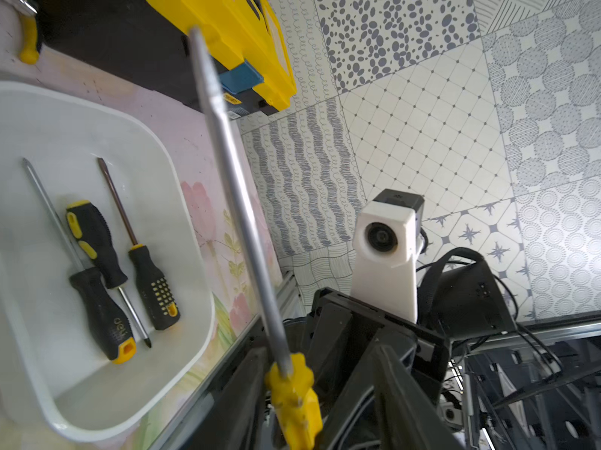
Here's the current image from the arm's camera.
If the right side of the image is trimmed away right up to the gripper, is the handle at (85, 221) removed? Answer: no
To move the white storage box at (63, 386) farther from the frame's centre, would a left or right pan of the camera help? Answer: right
